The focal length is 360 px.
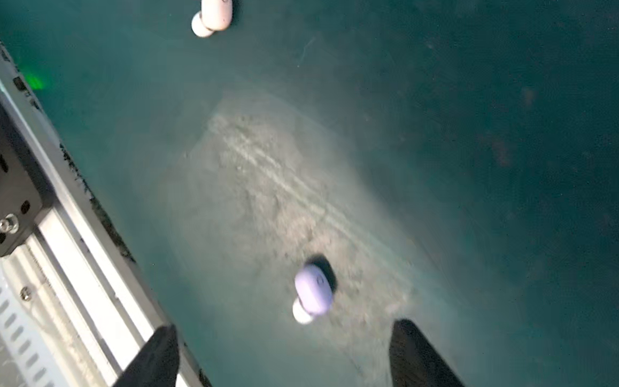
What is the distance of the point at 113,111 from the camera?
0.21m

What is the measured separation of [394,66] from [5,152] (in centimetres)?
25.8

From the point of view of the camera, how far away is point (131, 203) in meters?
0.22

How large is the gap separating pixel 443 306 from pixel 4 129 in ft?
0.95

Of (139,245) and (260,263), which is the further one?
(139,245)

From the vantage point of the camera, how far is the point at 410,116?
0.547 feet

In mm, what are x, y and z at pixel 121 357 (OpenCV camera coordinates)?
(-126, 100, 244)

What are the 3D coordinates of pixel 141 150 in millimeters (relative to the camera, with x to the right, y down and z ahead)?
(-103, -25, 208)

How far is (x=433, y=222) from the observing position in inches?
6.86

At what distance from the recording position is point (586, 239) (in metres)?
0.16

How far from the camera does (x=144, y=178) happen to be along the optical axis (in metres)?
0.21

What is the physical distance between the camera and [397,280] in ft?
0.60

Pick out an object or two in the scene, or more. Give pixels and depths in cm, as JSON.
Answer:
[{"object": "lavender earbud", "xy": [314, 289], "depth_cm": 18.1}, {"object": "peach-pink earbud", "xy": [216, 7], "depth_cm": 16.6}]

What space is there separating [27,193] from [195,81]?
14.6cm

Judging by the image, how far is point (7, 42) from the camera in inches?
8.73

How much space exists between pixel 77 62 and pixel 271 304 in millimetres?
185

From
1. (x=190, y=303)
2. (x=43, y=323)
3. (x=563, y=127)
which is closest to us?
(x=563, y=127)

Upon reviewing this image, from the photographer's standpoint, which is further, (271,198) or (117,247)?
(117,247)
